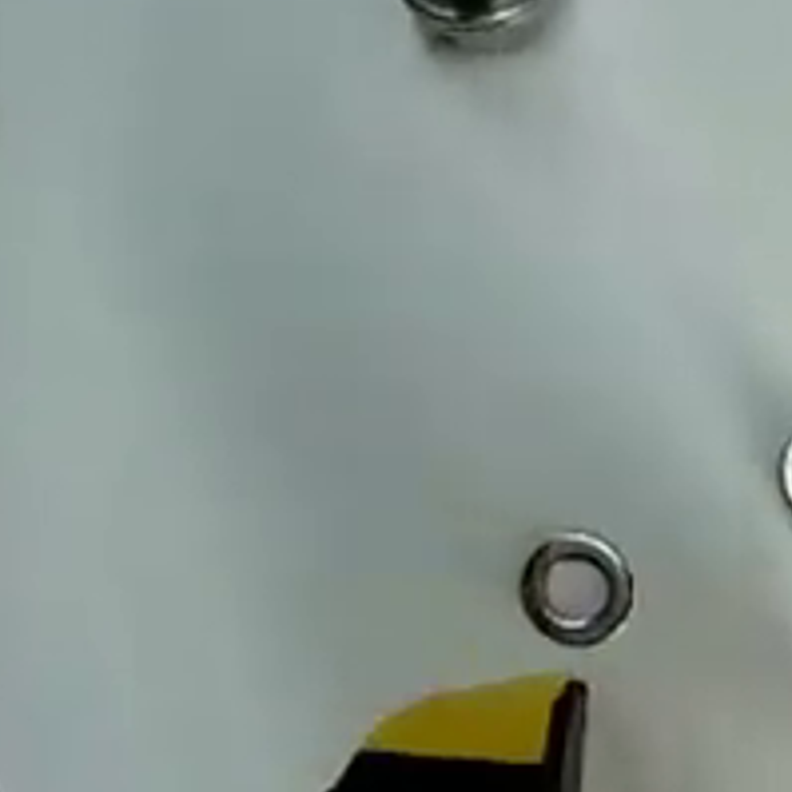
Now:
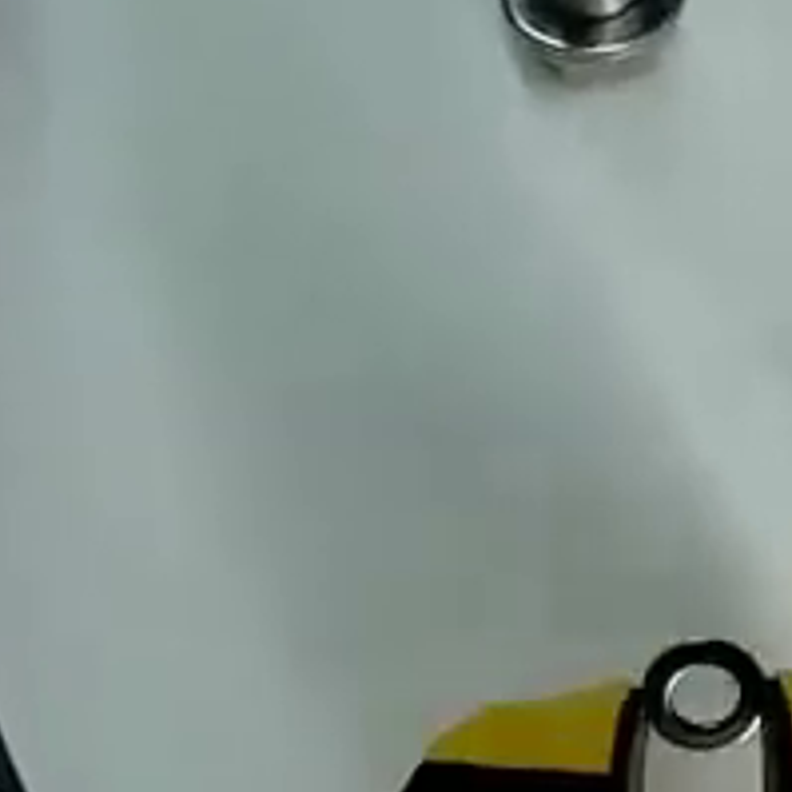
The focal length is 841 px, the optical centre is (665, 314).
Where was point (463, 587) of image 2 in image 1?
[370, 541]
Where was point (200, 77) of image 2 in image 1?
[134, 77]
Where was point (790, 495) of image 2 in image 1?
[684, 442]
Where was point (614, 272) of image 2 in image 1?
[509, 232]
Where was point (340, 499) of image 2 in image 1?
[256, 462]
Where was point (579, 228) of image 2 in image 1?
[476, 193]
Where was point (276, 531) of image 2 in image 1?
[199, 495]
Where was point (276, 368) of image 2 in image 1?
[199, 341]
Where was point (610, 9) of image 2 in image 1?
out of view
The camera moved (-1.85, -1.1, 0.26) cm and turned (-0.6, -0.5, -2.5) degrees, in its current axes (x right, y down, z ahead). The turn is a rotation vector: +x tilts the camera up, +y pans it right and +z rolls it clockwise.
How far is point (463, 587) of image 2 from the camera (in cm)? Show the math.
In image 1: (370, 541)
Lens distortion: too large to triangulate
Depth by eye ≈ 14.2 cm
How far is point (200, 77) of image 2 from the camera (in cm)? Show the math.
In image 1: (134, 77)
Lens distortion: too large to triangulate
Depth by eye ≈ 17.3 cm
